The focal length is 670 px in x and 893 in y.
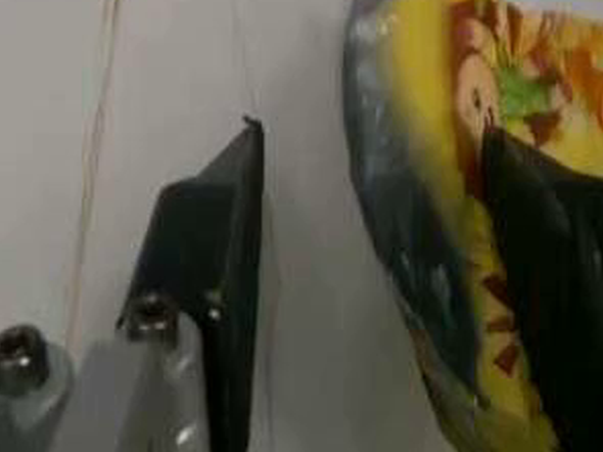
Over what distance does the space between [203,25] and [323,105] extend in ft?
0.102

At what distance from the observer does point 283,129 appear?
143mm

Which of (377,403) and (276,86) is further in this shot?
(276,86)

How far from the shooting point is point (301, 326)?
0.122m

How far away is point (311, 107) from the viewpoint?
0.150 m

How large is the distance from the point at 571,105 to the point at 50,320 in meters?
0.114

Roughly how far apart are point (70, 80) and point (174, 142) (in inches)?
0.89

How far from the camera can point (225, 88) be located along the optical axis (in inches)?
5.65

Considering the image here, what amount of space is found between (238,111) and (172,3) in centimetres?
2.7

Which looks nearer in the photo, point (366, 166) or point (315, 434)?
point (315, 434)

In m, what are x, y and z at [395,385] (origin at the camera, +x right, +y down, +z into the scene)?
(0.017, 0.022, 0.123)

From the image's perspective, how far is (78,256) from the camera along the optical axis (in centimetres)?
11.3

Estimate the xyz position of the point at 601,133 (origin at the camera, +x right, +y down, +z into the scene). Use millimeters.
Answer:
(67, -16, 146)

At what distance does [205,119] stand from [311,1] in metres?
0.047

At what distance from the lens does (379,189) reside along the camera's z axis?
13.4 centimetres

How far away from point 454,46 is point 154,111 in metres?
0.064

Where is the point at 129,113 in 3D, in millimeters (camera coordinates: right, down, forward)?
(-34, -17, 131)

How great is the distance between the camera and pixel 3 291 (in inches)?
4.18

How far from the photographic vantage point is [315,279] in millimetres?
128

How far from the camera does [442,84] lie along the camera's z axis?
0.451 ft

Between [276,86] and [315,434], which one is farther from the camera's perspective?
[276,86]
